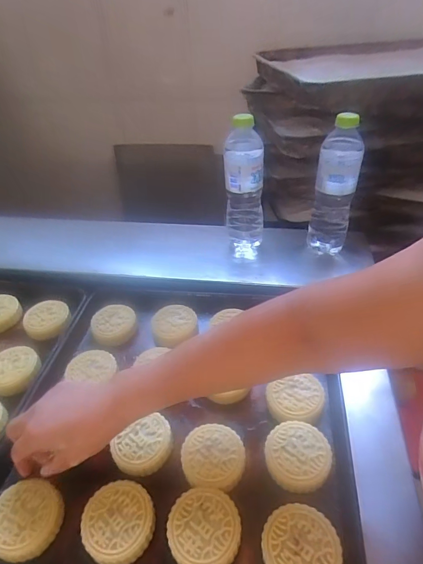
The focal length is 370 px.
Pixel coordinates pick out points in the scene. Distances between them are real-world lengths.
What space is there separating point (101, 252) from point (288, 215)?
41.5 cm

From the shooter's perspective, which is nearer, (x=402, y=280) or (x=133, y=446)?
(x=402, y=280)

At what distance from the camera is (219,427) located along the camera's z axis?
1.416ft

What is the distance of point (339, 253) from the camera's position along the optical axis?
25.68 inches

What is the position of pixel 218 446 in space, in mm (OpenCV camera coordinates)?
(8, 186, 414)

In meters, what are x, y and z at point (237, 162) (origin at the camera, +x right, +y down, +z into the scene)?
(0.040, -0.184, 0.565)

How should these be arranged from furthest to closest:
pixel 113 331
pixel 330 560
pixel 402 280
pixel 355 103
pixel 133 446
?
pixel 355 103, pixel 113 331, pixel 133 446, pixel 330 560, pixel 402 280

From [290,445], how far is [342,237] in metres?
0.377

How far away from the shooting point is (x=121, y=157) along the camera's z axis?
4.135 ft

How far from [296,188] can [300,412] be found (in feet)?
1.573

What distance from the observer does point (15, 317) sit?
0.607 meters

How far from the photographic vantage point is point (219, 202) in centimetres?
147.1

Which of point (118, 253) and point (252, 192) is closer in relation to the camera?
point (252, 192)

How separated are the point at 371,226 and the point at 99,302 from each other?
59.1 cm

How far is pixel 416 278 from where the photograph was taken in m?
0.252

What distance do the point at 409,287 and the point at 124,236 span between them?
57.2cm

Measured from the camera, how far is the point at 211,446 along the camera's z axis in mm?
415

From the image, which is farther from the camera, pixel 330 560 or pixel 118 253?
pixel 118 253

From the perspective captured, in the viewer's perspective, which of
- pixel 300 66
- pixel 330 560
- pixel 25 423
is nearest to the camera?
pixel 330 560

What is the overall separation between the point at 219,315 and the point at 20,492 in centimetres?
32.8

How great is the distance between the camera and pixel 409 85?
2.034 feet

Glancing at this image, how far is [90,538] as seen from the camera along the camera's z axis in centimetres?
35.7

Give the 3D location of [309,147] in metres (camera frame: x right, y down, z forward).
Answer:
(0.179, -0.248, 0.674)
